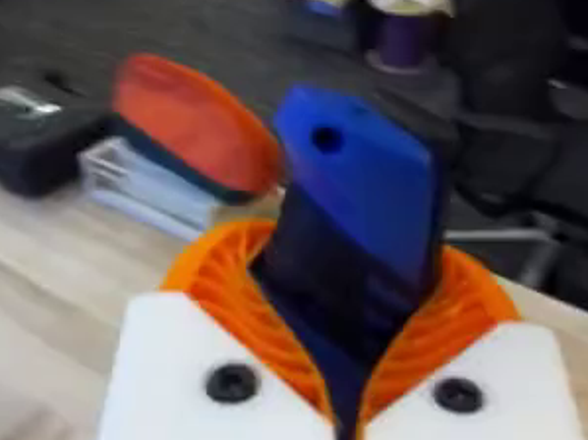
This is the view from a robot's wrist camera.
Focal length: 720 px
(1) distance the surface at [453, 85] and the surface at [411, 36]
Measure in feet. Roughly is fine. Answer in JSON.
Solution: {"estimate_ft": 1}
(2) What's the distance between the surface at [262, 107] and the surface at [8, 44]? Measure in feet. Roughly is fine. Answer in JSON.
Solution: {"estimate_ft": 4}
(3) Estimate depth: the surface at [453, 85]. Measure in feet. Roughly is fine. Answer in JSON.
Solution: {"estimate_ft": 10}
